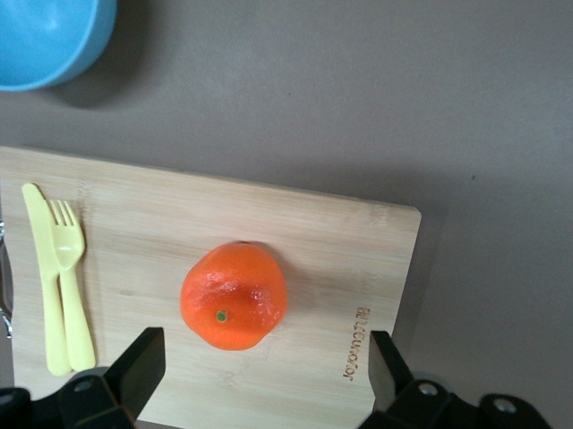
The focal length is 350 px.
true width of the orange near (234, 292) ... 2.9in.
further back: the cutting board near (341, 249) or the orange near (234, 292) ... The cutting board.
